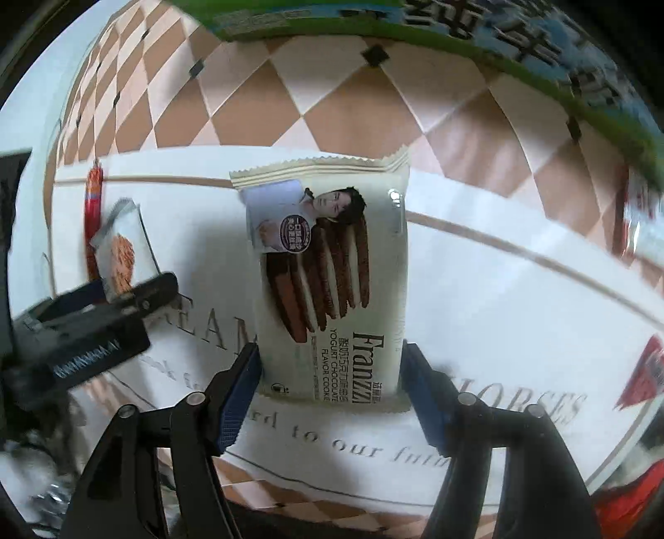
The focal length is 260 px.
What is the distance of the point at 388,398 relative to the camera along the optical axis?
0.083 meters

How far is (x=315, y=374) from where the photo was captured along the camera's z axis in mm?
85

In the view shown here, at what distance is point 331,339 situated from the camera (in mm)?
82

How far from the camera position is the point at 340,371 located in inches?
3.26

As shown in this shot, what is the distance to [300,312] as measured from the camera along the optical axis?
8.3 centimetres

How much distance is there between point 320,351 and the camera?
0.083 meters

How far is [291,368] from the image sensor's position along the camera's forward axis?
8.6cm

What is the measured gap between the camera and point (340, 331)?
8.1cm

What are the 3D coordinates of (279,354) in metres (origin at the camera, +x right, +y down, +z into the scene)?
(-0.018, 0.026, 0.086)

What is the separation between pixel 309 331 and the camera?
82 mm

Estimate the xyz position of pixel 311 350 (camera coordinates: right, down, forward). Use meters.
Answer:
(-0.006, 0.023, 0.084)
